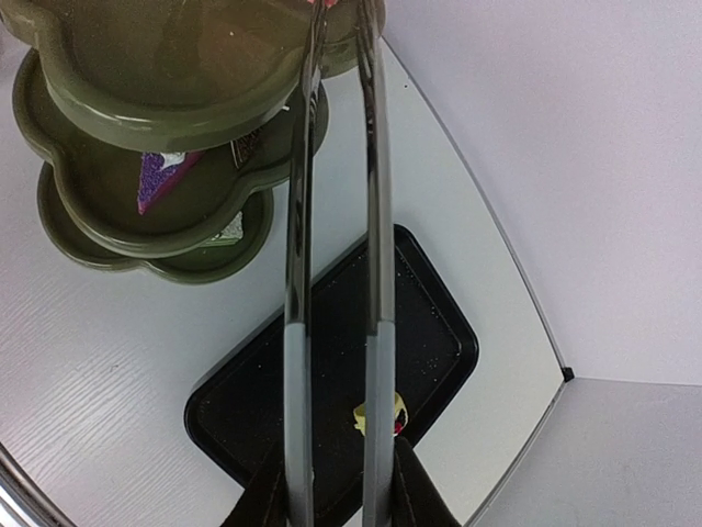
Let me know the depth of the spot at (195,327). Give it in inches. 14.0 inches
Please report the distance between the lens and the spot at (54,183). Give it in inches. 11.3 inches
I need to know which is nearer the camera, the spot at (349,382) or the spot at (271,166). The spot at (271,166)
I'd like to know the distance between the spot at (54,183) and the spot at (645,347). Give it in inches. 33.5 inches
Hey, which is nearer the camera, the spot at (645,347) or the spot at (210,468)? The spot at (210,468)
